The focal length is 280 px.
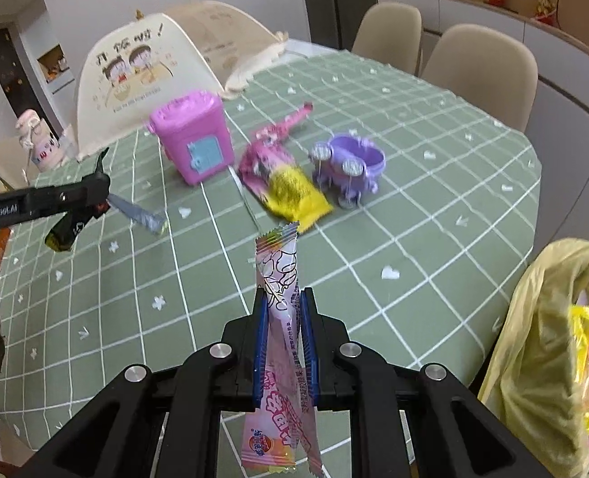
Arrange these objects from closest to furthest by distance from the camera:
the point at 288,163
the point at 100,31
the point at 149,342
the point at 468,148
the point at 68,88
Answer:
the point at 149,342
the point at 288,163
the point at 468,148
the point at 100,31
the point at 68,88

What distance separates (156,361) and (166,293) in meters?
0.07

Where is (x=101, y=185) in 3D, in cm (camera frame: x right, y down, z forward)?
(-14.2, -3.9, 16.6)

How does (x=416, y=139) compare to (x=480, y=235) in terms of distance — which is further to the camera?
(x=416, y=139)

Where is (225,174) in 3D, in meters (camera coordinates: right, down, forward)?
(-0.085, -0.080, 0.330)

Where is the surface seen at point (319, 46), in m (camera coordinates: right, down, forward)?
(0.081, -0.570, 0.683)

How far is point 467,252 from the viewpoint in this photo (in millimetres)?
220

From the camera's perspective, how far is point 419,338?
184mm

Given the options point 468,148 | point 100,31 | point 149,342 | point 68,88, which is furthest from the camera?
point 68,88

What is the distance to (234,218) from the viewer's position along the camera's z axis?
28.2cm

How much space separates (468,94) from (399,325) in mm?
827

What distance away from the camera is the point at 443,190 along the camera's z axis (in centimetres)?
26.9

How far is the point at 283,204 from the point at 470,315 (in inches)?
7.80

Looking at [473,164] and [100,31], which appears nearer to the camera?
[473,164]

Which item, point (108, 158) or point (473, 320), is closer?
point (473, 320)

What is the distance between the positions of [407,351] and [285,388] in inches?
4.74

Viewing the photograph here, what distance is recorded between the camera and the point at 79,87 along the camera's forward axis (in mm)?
420

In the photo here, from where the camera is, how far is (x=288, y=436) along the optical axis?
0.09 meters

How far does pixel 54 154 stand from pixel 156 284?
0.58 metres

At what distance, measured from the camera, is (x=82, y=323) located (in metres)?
0.22

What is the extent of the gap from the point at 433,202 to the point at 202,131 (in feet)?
0.85

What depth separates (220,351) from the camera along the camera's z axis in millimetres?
78

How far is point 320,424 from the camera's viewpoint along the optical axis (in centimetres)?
15.7
